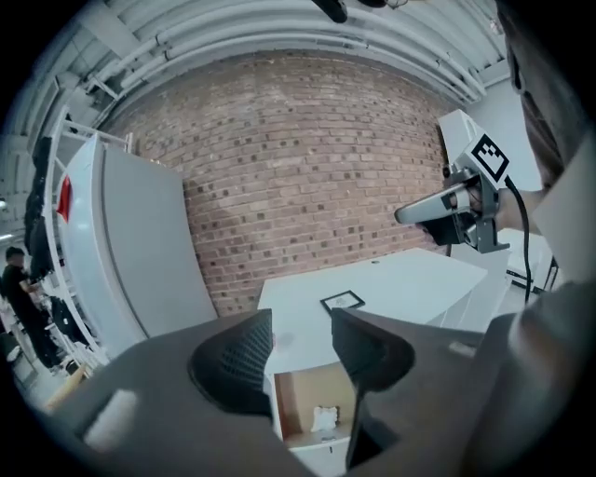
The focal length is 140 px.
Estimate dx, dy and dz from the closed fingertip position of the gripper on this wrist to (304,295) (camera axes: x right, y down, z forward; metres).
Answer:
(0.013, 0.214, 0.529)

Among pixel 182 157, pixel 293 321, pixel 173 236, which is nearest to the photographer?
pixel 293 321

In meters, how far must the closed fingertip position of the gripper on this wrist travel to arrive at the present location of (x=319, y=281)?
0.673

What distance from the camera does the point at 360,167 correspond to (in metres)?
0.802

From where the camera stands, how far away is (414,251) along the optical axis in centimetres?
90.0

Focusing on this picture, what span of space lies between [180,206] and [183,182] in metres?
0.211

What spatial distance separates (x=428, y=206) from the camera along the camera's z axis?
0.477 ft

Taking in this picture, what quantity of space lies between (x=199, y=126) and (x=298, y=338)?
1.258 metres

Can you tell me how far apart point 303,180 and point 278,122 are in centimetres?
40.1

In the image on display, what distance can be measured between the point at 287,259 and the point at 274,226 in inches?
8.54

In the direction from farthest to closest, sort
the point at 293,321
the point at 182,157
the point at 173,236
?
1. the point at 182,157
2. the point at 173,236
3. the point at 293,321

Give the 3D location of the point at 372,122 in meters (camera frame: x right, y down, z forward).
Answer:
(0.508, -0.826, 0.747)

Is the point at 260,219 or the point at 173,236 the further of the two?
the point at 260,219

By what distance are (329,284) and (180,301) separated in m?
0.747

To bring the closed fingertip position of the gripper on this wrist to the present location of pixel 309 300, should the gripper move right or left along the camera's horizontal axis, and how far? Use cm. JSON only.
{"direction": "right", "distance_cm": 3.6}

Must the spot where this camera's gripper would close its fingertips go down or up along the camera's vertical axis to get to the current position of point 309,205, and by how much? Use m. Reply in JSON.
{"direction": "up", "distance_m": 0.258}

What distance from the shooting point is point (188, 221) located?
0.744 meters

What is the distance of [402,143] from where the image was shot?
795 millimetres

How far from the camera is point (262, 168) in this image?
0.745 meters

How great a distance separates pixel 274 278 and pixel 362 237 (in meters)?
0.642

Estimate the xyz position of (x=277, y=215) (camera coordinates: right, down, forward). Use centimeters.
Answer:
(-12.7, -14.2, 80.6)

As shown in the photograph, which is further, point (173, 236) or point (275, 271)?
point (275, 271)

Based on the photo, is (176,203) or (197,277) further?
(197,277)

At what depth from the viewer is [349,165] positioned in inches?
31.21

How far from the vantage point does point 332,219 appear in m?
0.845

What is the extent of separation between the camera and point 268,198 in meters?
0.782

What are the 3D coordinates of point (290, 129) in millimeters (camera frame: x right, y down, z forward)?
(-58, -664, 716)
